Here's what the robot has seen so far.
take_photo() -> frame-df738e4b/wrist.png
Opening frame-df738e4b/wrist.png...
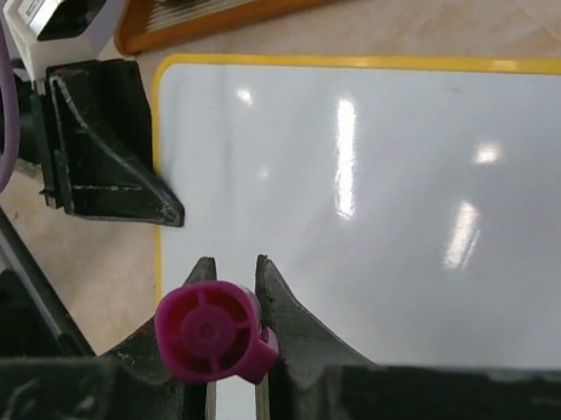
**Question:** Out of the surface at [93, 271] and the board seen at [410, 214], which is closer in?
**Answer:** The board seen at [410, 214]

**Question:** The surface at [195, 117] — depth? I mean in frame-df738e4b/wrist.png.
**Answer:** ~289 mm

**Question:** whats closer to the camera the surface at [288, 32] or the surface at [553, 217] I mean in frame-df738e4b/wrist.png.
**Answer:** The surface at [553, 217]

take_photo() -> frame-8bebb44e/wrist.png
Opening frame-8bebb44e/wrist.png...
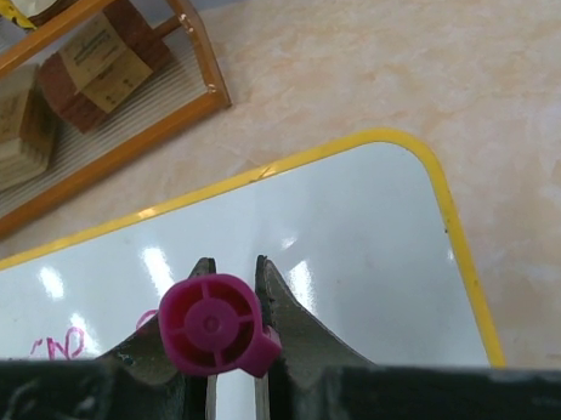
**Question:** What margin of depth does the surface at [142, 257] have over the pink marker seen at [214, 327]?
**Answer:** ~157 mm

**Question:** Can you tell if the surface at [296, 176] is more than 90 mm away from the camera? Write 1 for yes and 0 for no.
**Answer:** 1

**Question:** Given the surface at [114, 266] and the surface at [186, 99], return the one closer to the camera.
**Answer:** The surface at [114, 266]

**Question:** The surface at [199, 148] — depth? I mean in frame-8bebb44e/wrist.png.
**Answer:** ~501 mm

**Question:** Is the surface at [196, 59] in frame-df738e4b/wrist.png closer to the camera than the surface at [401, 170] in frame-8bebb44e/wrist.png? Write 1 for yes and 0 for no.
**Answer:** 0

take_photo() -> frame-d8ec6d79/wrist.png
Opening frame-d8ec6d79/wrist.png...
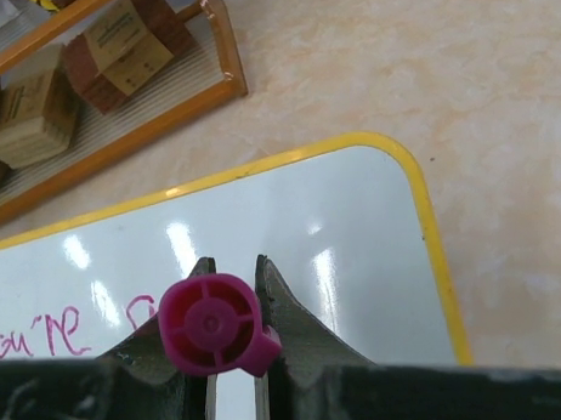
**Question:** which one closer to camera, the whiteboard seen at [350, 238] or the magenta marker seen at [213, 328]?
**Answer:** The magenta marker

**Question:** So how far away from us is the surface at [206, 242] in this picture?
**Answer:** ~226 mm

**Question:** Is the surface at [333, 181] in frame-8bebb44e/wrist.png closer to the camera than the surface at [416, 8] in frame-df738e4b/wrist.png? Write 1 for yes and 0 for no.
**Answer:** 1

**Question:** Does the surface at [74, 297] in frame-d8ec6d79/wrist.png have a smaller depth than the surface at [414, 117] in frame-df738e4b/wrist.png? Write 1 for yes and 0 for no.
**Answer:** 0

